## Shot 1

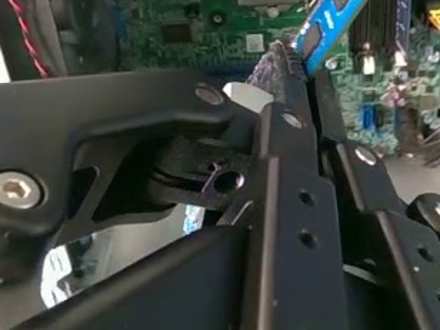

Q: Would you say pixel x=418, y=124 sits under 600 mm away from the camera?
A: Yep
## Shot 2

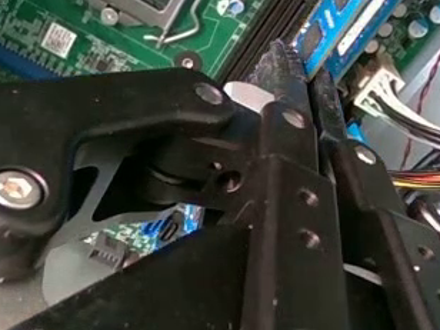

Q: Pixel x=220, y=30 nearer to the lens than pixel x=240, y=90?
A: Nope
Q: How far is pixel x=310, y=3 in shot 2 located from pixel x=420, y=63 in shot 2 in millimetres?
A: Best guess: 56 mm.
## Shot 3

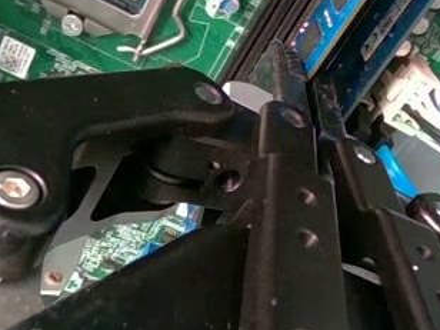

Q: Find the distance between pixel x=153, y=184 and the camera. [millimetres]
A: Roughly 112 mm from the viewpoint.
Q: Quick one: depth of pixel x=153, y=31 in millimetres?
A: Roughly 183 mm from the viewpoint.
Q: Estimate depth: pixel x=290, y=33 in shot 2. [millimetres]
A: Roughly 225 mm from the viewpoint.
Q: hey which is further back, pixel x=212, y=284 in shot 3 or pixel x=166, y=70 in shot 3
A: Pixel x=166, y=70 in shot 3, I'd say.
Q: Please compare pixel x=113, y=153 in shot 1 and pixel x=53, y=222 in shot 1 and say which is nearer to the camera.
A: I'd say pixel x=53, y=222 in shot 1.
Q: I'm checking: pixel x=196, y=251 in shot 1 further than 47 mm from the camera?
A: Yep
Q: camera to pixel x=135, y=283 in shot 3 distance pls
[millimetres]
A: Around 75 mm.
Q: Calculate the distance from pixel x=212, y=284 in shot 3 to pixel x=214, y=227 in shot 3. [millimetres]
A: approx 13 mm
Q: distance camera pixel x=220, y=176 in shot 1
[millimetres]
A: Maybe 114 mm.
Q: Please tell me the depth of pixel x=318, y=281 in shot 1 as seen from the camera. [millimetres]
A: Somewhere near 79 mm.
